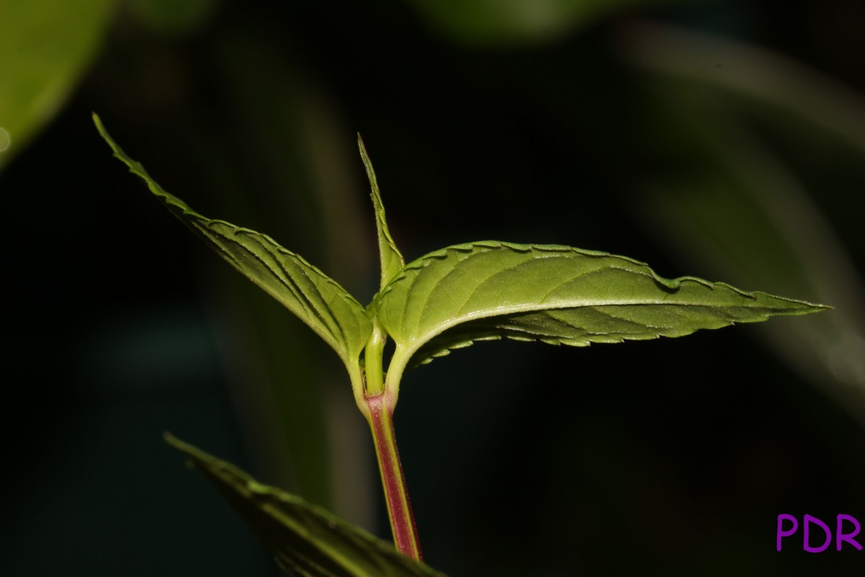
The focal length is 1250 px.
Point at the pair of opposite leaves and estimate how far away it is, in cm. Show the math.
Position in the image: (473, 291)
Edge pixels: (115, 151), (826, 307)
Span in the image = √((826 − 115)² + (307 − 151)²) = 728 px
Actual span ≈ 9.0 cm
Distance = focal length × actual span / span in the image = 1250 × 9.0 / 728 = 15.5 cm
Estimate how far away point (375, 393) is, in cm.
15.7
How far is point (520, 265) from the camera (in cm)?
15.3
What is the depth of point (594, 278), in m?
0.15
